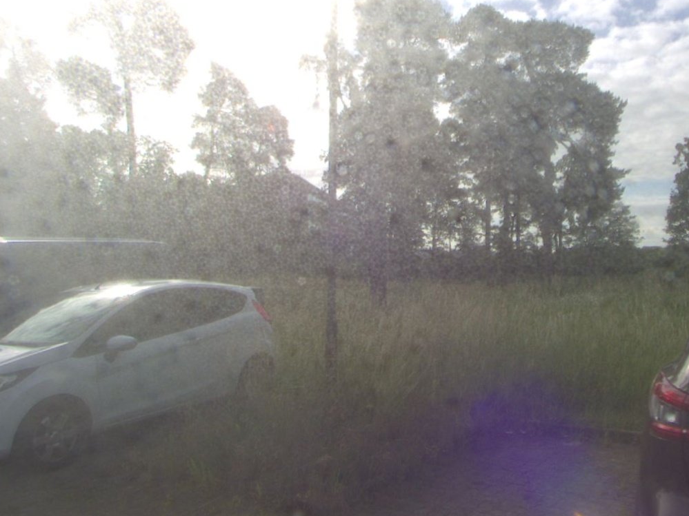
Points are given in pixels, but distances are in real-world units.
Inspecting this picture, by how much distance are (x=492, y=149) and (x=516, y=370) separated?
145 feet

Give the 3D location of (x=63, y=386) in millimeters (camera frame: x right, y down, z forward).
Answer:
(-2312, 1026, 5785)

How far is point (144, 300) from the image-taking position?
6639mm

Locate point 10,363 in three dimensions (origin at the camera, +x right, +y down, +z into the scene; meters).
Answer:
(-2.66, 0.81, 5.63)

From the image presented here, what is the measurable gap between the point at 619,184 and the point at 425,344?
45.4 meters

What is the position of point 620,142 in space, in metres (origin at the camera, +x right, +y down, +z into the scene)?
(19.43, -7.85, 46.48)

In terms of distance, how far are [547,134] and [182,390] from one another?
44.7 m

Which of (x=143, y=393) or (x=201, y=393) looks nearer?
(x=143, y=393)

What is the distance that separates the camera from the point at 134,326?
25.1 feet

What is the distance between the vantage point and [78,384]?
591 centimetres

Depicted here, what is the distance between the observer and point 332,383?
605 centimetres

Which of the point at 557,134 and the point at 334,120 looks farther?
the point at 557,134

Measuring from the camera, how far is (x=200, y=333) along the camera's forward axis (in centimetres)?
709

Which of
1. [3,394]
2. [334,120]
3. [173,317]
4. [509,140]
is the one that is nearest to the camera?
[3,394]

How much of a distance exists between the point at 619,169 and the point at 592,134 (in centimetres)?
294

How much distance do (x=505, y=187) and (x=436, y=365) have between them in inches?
1967

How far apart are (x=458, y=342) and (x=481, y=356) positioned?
0.41 metres

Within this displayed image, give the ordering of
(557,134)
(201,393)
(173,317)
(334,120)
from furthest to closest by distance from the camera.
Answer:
(557,134), (173,317), (201,393), (334,120)

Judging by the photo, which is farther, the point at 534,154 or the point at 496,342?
the point at 534,154

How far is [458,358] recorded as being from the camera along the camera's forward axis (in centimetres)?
702

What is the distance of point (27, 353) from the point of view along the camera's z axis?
19.2ft

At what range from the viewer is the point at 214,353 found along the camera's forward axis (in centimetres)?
720

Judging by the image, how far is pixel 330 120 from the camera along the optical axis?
20.8 feet
